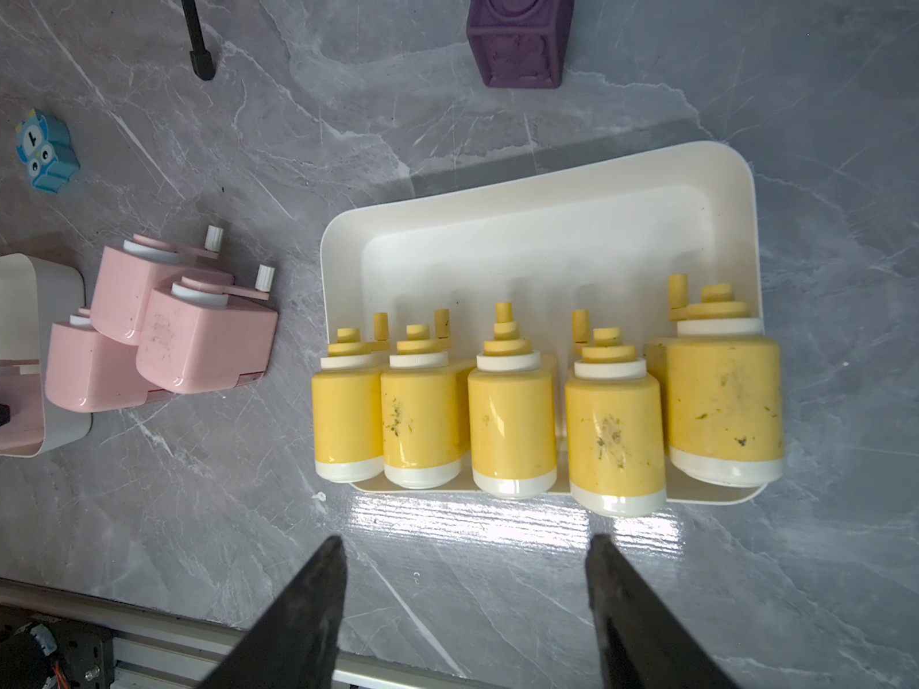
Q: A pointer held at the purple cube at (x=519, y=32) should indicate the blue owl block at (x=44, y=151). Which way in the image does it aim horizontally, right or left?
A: left
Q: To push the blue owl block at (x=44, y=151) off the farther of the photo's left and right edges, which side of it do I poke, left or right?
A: left
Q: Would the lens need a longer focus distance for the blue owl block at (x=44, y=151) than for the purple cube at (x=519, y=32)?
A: yes
